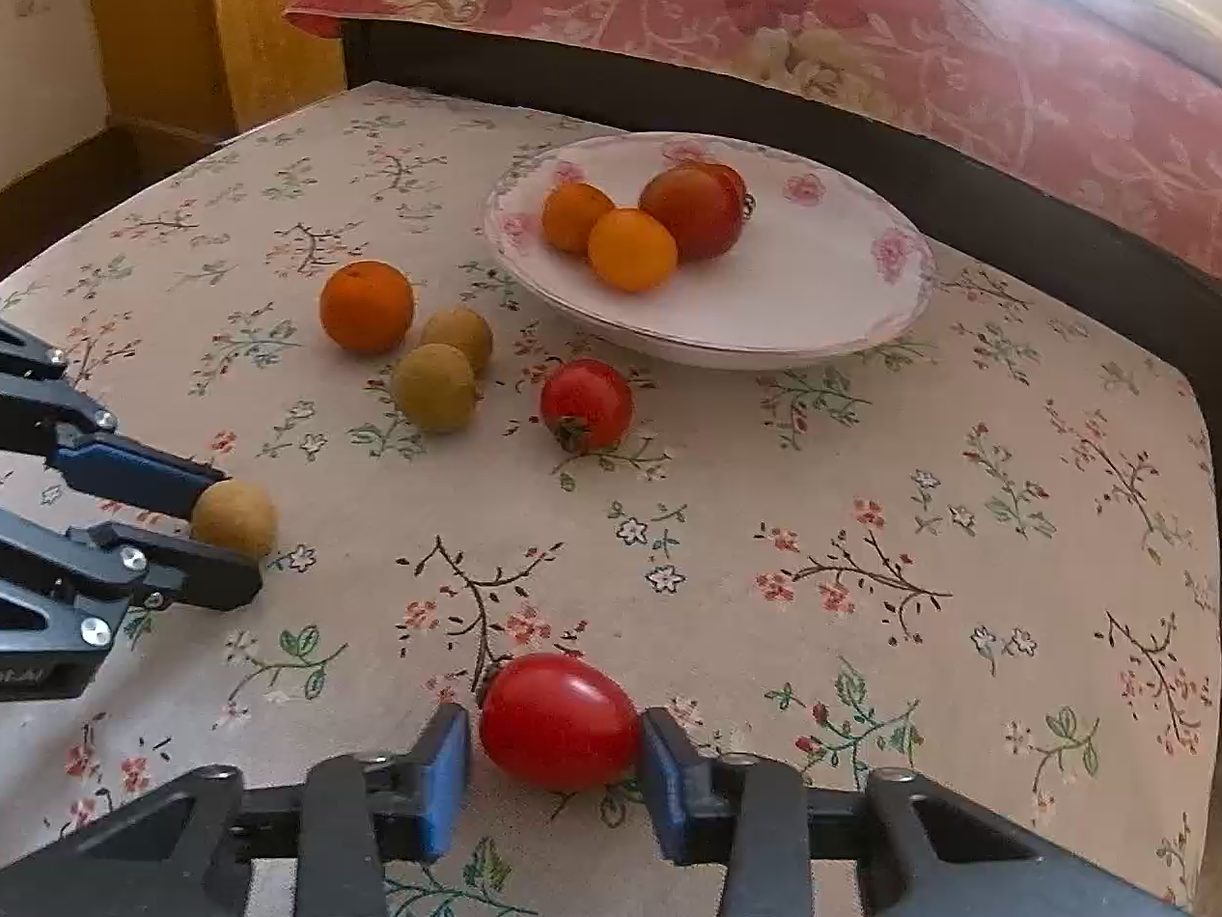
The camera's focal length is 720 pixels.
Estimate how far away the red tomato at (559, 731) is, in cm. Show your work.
True size ~ 2.8 cm
Edges: (559, 653), (559, 792)
Apparent size = 792 - 653 = 139 px
Depth = focal length * true size / apparent size = 720 * 2.8 / 139 = 14.5 cm
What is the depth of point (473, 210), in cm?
32.3
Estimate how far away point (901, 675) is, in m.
0.18
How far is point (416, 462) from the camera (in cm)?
22.6
